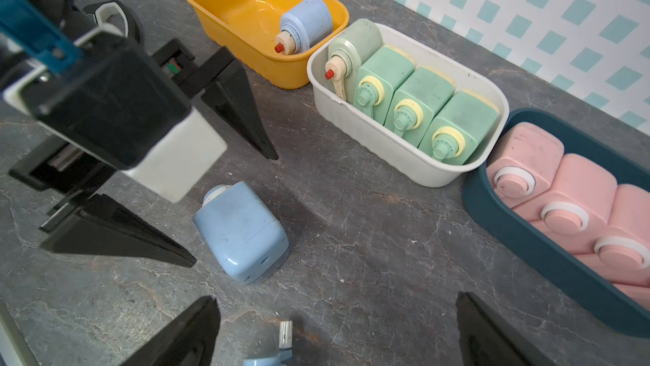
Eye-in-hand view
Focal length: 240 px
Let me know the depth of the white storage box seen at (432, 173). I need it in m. Depth: 0.279 metres.
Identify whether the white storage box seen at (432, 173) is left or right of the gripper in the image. Pretty sure it's right.
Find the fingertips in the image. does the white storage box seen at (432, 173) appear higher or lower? In the image, the white storage box seen at (432, 173) appears higher than the fingertips.
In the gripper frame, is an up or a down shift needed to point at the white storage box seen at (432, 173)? You'd move down.
